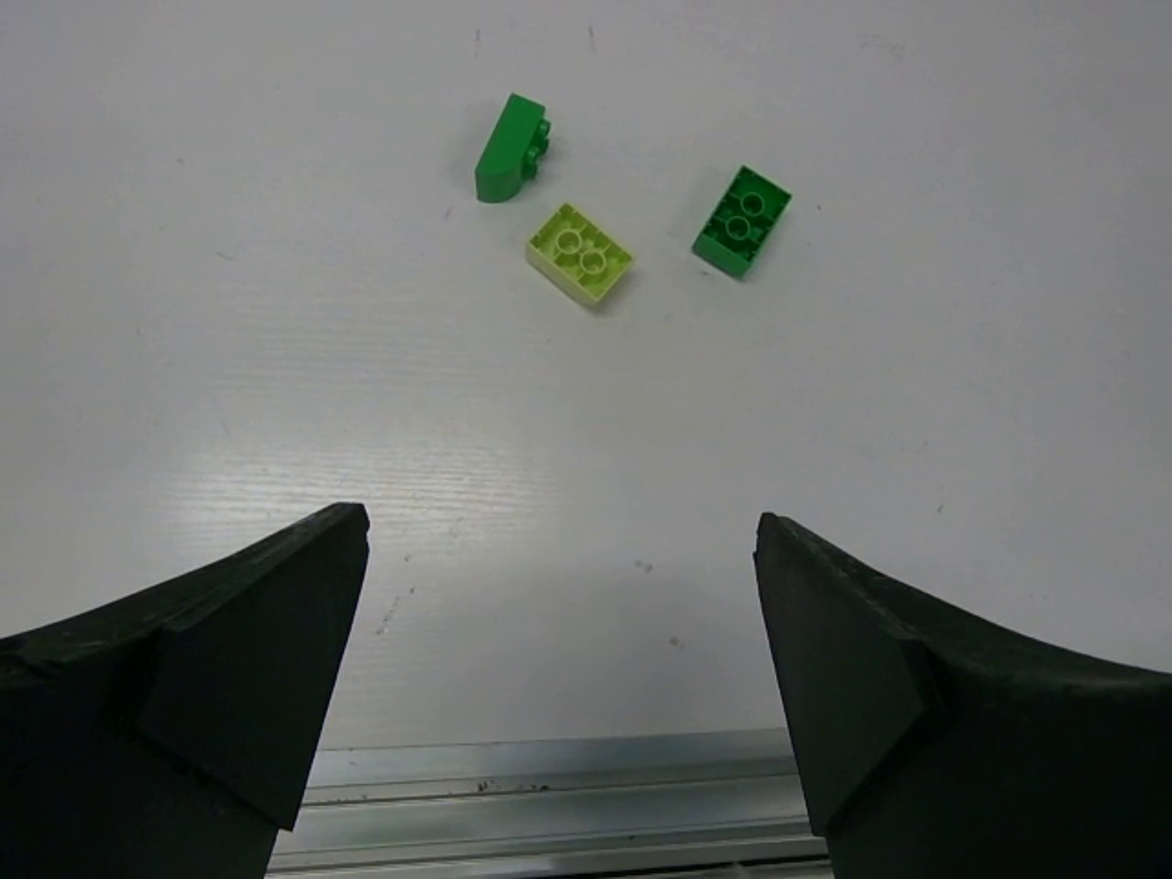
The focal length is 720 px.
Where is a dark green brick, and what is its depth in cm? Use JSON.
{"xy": [513, 149], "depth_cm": 35.6}
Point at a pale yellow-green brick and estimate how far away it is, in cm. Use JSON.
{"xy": [579, 253], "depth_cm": 36.4}
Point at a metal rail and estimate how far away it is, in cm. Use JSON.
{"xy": [550, 806], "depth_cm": 35.0}
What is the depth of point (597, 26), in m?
0.41
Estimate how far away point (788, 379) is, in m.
0.39
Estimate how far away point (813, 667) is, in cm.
11.1
